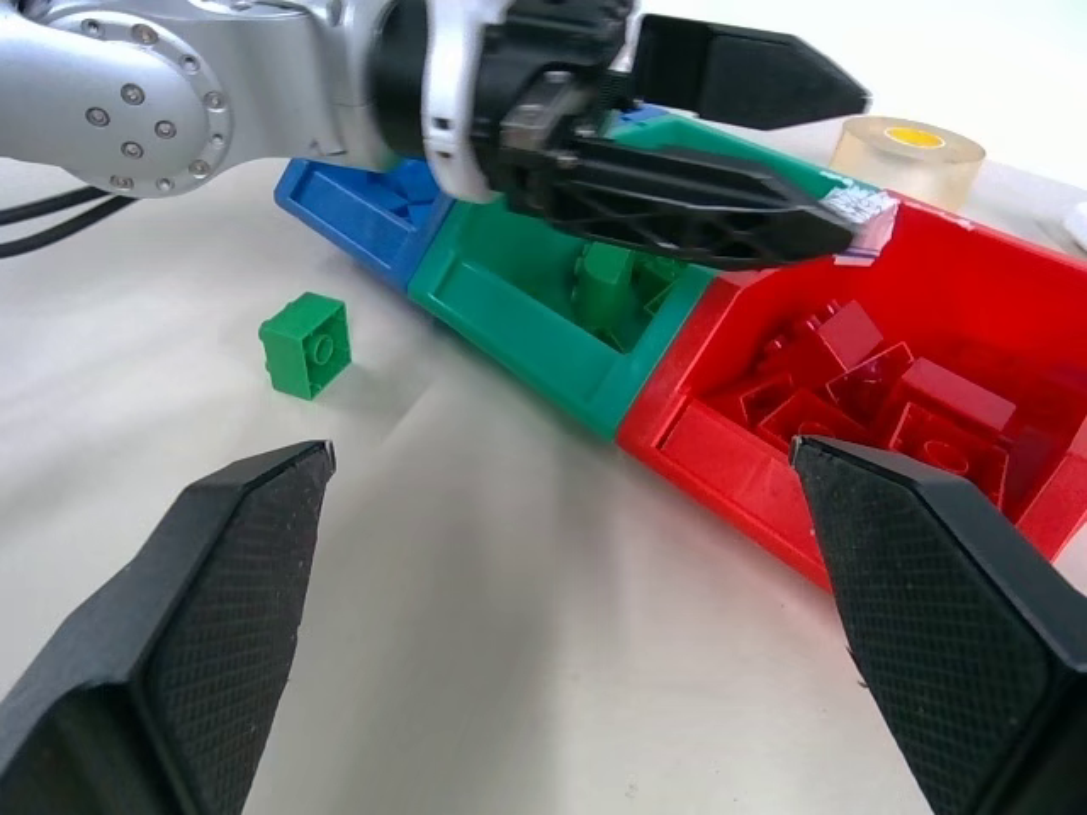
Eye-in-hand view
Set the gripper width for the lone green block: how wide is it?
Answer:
about 0.04m
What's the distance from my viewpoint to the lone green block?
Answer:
about 0.26m
